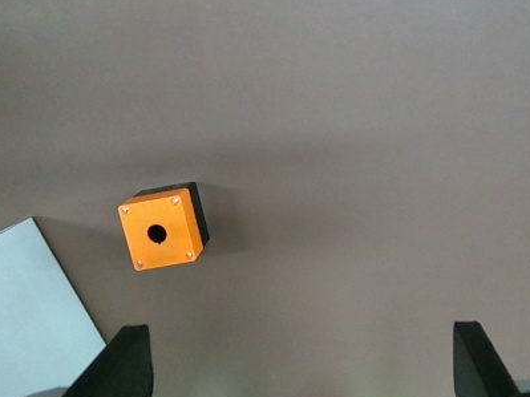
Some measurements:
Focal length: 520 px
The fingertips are forty-five centimetres off the tabletop.
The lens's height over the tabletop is sixty centimetres.
